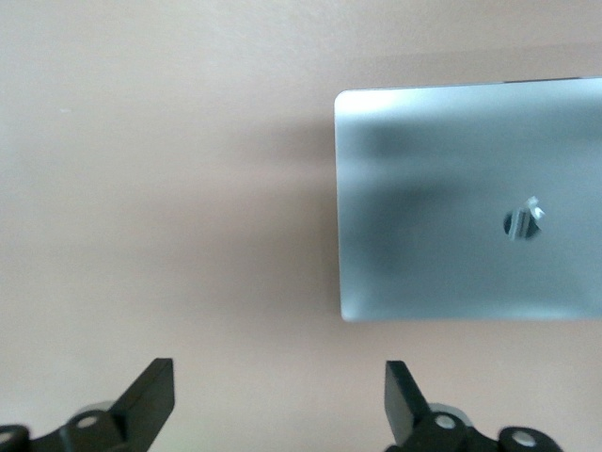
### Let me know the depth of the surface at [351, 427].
About 420 millimeters from the camera.

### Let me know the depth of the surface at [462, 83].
About 269 millimeters from the camera.

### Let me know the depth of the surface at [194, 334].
About 384 millimeters from the camera.

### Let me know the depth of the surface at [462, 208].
About 302 millimeters from the camera.

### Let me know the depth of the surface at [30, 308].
About 388 millimeters from the camera.

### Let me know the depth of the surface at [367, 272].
About 332 millimeters from the camera.

